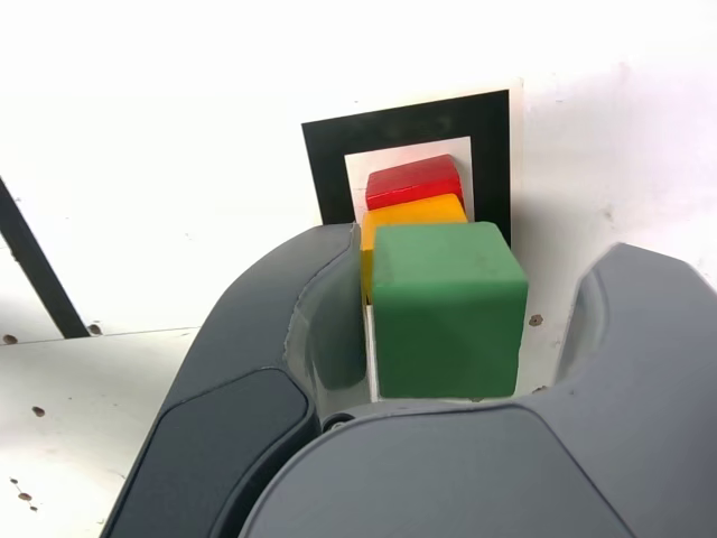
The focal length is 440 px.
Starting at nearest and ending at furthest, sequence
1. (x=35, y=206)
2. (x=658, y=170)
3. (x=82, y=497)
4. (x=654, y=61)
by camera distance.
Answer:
(x=654, y=61), (x=658, y=170), (x=35, y=206), (x=82, y=497)

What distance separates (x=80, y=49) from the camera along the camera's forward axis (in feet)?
0.666

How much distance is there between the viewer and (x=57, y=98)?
215 millimetres

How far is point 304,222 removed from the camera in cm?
23.5

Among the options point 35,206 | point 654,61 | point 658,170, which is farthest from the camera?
point 35,206

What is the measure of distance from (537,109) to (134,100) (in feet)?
0.630

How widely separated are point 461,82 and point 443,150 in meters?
0.031

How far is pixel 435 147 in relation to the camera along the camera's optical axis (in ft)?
0.694

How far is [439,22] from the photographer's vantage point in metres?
0.187

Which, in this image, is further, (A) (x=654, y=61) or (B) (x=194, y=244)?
(B) (x=194, y=244)

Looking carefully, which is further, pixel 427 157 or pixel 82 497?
pixel 82 497

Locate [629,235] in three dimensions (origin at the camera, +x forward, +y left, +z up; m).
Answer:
(0.225, -0.142, 0.017)

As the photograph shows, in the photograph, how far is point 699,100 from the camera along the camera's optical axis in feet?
0.633

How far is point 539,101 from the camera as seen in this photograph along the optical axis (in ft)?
0.650

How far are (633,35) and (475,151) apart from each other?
0.256 feet

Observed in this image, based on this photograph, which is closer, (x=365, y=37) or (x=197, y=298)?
(x=365, y=37)

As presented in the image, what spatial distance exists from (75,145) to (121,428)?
8.38 inches

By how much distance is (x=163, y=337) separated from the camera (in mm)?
281

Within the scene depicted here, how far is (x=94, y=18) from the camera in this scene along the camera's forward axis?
0.644 feet

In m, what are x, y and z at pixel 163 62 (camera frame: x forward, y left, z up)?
(0.203, 0.090, 0.097)

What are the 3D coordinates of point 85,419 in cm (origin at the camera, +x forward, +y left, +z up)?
(32.5, 20.2, -11.3)

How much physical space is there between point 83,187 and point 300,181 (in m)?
0.120

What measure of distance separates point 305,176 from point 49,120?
133mm
